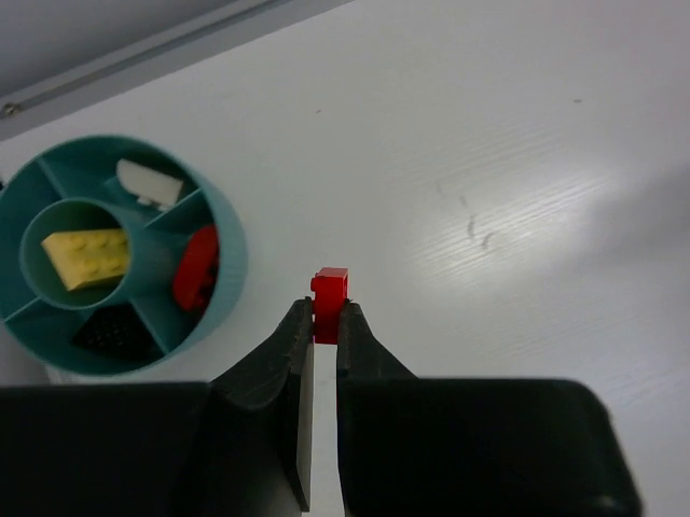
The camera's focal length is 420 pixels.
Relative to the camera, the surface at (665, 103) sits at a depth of 34.8 centimeters.
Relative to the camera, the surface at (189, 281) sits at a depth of 28.7 centimeters.
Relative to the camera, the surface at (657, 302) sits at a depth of 34.1 centimeters.
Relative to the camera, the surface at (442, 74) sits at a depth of 35.2 centimeters.
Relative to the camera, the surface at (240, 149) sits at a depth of 35.2 centimeters.
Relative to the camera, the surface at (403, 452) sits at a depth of 3.0 centimeters.
